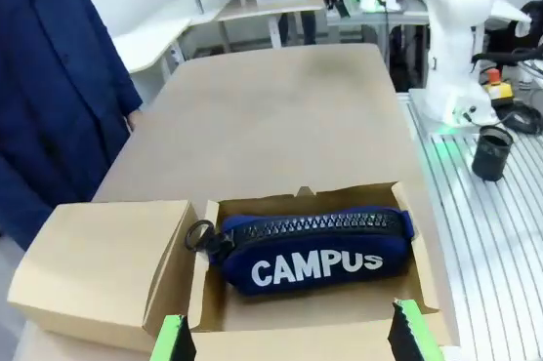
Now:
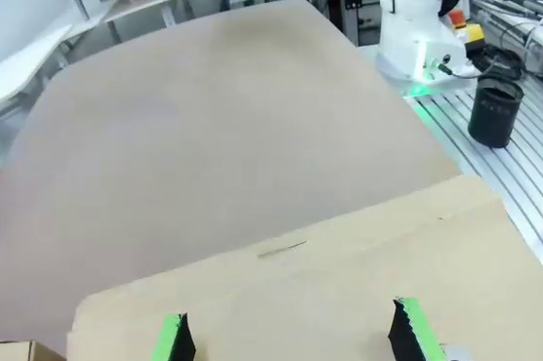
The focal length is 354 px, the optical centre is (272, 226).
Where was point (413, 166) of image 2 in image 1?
[396, 172]
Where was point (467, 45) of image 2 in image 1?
[495, 100]
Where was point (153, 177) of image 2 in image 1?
[250, 151]
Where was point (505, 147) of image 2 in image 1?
[495, 181]
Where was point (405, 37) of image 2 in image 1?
[441, 89]
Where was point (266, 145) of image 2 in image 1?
[317, 146]
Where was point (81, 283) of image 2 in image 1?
[199, 196]
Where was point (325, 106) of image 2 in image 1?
[359, 130]
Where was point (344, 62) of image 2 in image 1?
[382, 103]
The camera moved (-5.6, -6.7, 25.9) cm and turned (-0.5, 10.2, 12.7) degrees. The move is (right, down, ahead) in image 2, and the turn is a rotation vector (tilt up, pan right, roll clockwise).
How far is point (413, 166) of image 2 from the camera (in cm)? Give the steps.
Same point in image 1: (396, 172)
Lens distortion: too large to triangulate
Depth: about 31.3 cm
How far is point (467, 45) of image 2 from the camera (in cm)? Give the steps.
Same point in image 1: (495, 100)
Lens distortion: too large to triangulate
Depth: about 64.5 cm
